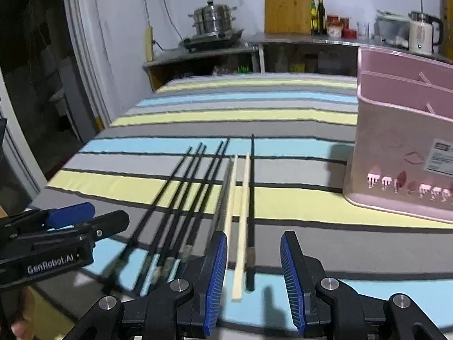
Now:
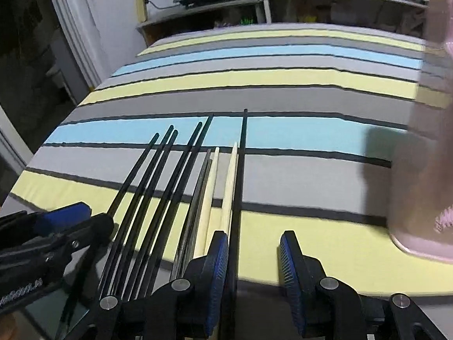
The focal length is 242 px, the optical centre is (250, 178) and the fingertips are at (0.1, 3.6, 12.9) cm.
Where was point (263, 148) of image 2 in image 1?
[266, 156]
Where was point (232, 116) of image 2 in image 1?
[243, 138]
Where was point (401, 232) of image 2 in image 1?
[350, 193]
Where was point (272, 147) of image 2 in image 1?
[272, 155]
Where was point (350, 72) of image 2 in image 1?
[325, 110]
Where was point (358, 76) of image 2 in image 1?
[330, 113]
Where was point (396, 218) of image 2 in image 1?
[347, 189]
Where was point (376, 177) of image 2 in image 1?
[337, 169]
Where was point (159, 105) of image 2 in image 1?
[187, 130]
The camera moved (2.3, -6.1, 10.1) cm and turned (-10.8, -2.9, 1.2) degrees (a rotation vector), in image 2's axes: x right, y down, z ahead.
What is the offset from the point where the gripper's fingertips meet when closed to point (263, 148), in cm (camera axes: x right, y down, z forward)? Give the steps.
Match in image 1: (266, 156)
Lens distortion: small
Corrected for the turn = (266, 156) rotated by (10.8, 2.9, -1.2) degrees = (278, 108)
Disparity in y = 108 − 148 = -40 px
Pixels from centre = 108 − 178 = -70 px
Depth = (focal length × move down − pixels from centre × move ahead) ÷ disparity = (242 × (-6.1) − (-70) × 10.1) ÷ (-40) = (-1476.2 − (-707)) ÷ (-40) = -769.2 ÷ (-40) = 19.2 cm
Right of the camera = (x − centre x) × depth ÷ focal length = (263 − 250) × 19.2 ÷ 242 = 1.0 cm
Down from the camera = (y − centre y) × depth ÷ focal length = (148 − 178) × 19.2 ÷ 242 = -2.4 cm
From the fingertips = (right, down, depth) − fingertips = (1.0, -2.4, 19.2) − (0.1, 3.6, 12.9) = (0.9, -6.0, 6.3) cm
Between the fingers? no
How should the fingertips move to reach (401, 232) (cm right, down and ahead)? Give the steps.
Match in image 1: (350, 193)
Lens distortion: too large to triangulate
Depth by eye ≈ 11.5 cm
Right of the camera ≈ 8.5 cm
Down from the camera ≈ 3.0 cm
From the fingertips = (right, down, depth) − fingertips = (8.5, 3.0, 11.5) − (0.1, 3.6, 12.9) = (8.4, -0.6, -1.4) cm
Between the fingers? no
